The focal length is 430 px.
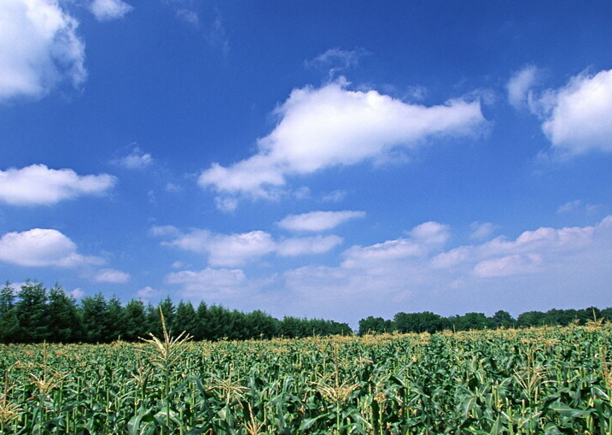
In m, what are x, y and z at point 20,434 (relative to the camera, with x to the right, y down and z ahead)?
(-3.35, 2.55, 4.72)

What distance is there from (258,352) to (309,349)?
3051mm

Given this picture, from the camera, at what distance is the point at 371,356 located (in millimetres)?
14525

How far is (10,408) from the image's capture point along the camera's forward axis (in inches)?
197

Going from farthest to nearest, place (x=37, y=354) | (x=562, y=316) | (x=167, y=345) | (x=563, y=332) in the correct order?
(x=562, y=316) → (x=563, y=332) → (x=37, y=354) → (x=167, y=345)

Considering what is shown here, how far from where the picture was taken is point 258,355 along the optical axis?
650 inches

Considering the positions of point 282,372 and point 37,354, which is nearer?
point 282,372

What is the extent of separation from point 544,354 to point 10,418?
1245cm

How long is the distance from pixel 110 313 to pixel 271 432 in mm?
72013

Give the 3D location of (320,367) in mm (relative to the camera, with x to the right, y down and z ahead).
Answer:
(318, 4044, 11481)

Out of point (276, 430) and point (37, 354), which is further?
point (37, 354)

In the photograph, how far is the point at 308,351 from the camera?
1485 centimetres

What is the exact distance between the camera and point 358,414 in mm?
5000

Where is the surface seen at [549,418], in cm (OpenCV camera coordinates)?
(337, 284, 626)

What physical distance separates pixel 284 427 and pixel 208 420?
1.04m

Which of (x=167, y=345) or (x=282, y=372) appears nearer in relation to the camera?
(x=167, y=345)

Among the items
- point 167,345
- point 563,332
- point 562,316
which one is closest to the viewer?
point 167,345

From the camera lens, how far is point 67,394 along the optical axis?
25.2 ft

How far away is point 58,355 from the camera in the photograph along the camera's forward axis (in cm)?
1593

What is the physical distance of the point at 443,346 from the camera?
19.1m

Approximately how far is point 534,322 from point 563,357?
148ft

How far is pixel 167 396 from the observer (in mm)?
4622

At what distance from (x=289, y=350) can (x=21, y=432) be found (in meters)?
12.9
